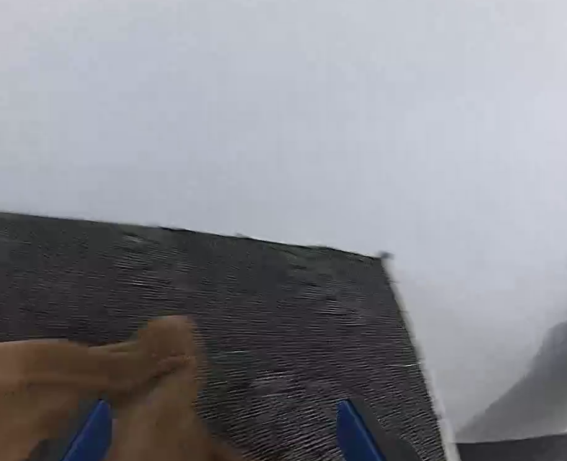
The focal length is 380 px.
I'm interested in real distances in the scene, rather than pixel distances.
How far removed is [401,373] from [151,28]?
341 millimetres

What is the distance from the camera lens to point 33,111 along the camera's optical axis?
30.2cm

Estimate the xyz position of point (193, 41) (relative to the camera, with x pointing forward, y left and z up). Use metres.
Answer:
(0.295, 0.070, 0.165)

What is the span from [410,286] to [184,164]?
295mm

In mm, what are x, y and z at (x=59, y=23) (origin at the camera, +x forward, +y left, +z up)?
(265, 187, 195)

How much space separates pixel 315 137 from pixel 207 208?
0.413 feet

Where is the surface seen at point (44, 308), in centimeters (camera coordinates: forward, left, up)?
(22.7, 16.6, -5.1)

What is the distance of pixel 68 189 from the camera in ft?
1.131

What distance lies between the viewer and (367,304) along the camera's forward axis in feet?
1.049

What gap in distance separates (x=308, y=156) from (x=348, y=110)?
5.9cm

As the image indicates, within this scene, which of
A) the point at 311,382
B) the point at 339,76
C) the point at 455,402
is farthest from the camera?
the point at 455,402

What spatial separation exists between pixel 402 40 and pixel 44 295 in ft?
1.184

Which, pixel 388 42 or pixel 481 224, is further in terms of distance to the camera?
pixel 481 224

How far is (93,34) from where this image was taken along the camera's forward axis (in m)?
0.277

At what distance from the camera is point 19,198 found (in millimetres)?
340

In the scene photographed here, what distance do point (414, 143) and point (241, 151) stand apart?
0.550 feet

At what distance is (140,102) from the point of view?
317mm

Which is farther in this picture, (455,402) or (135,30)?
(455,402)

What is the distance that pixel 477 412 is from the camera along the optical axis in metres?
0.633

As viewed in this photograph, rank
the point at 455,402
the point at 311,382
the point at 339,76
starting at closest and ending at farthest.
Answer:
the point at 311,382
the point at 339,76
the point at 455,402

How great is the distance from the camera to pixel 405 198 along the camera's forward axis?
0.390m

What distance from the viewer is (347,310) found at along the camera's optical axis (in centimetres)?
30.6
